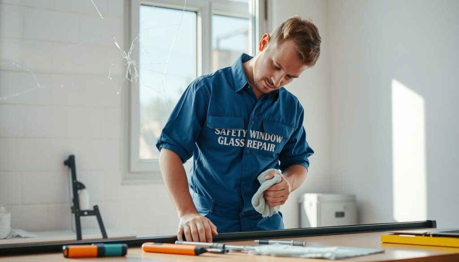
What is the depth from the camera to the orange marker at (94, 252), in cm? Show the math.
Edge pixels: (62, 252), (127, 249)
Real size across the view ≈ 11.1 cm
Size in the image = sqrt((127 - 62)^2 + (252 - 249)^2) = 65 px
Focal length ≈ 500 px
Distance from the camera = focal length * real size / size in the image = 500 * 11.1 / 65 = 85.4 cm
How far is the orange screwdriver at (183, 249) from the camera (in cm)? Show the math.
Edge pixels: (141, 247), (224, 251)
Real size across the view ≈ 15.2 cm
Size in the image = sqrt((224 - 141)^2 + (251 - 247)^2) = 83 px
Distance from the camera = focal length * real size / size in the image = 500 * 15.2 / 83 = 91.6 cm
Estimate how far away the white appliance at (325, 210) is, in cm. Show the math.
Edge pixels: (299, 210), (357, 210)
Real size across the view ≈ 36.9 cm
Size in the image = 357 - 299 = 58 px
Distance from the camera = focal length * real size / size in the image = 500 * 36.9 / 58 = 318.1 cm
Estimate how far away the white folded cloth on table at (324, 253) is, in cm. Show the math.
Edge pixels: (253, 249), (380, 253)
Real size across the view ≈ 22.2 cm
Size in the image = sqrt((380 - 253)^2 + (253 - 249)^2) = 127 px
Distance from the camera = focal length * real size / size in the image = 500 * 22.2 / 127 = 87.4 cm
